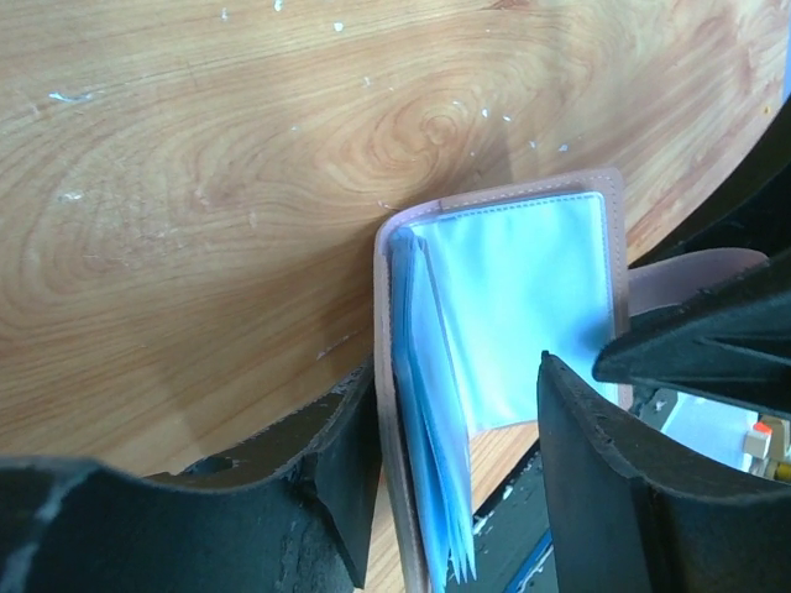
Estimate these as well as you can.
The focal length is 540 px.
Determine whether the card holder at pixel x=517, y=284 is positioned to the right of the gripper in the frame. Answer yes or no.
Yes

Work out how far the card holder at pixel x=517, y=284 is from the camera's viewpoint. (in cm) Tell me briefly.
Roughly 16.8 cm from the viewpoint.

